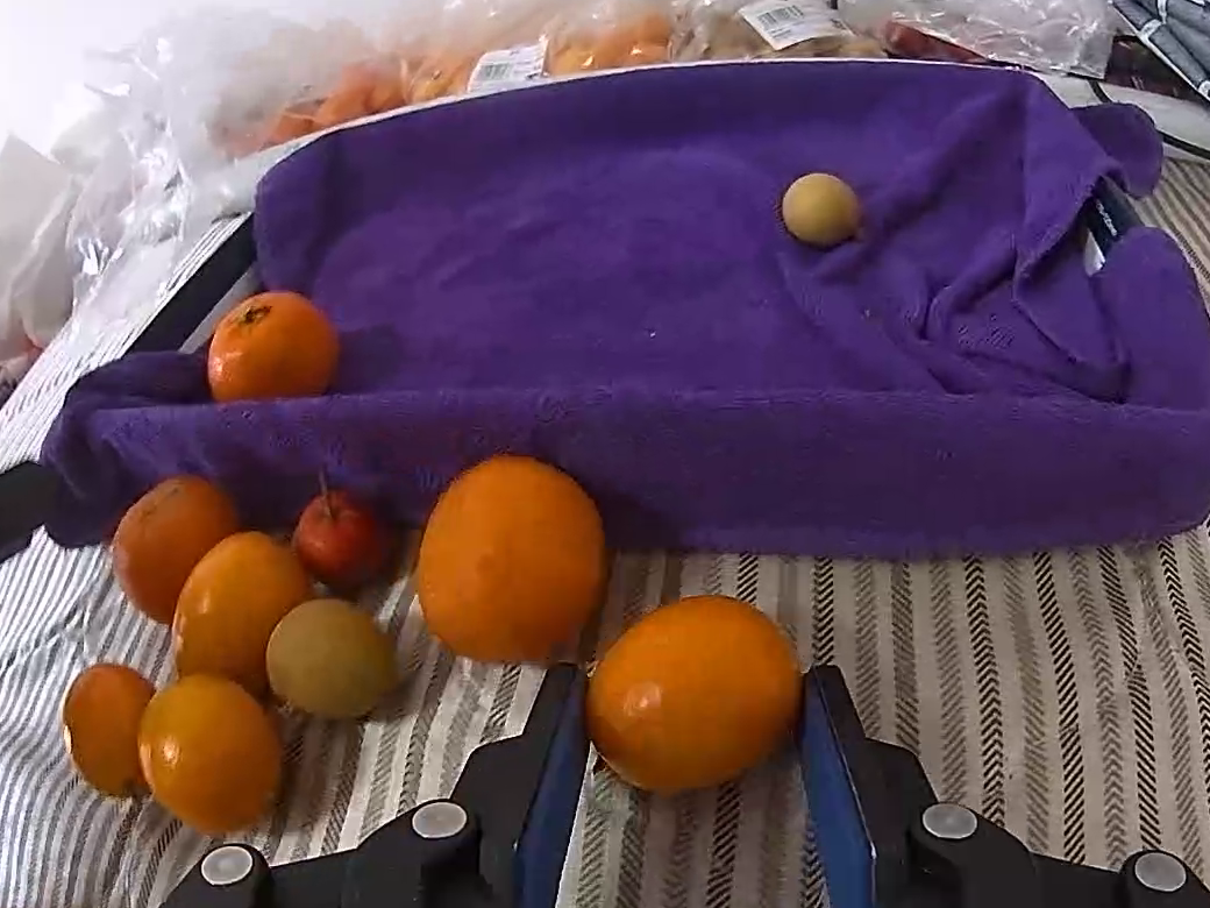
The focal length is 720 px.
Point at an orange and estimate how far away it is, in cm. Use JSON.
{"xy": [695, 695], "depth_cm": 10.4}
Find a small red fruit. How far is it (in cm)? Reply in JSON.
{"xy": [342, 537], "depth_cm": 15.3}
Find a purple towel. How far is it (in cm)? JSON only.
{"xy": [623, 291], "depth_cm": 21.2}
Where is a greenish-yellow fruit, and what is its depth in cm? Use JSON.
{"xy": [329, 657], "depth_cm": 12.7}
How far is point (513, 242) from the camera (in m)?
0.243
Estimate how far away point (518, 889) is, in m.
0.068
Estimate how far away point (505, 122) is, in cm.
28.0
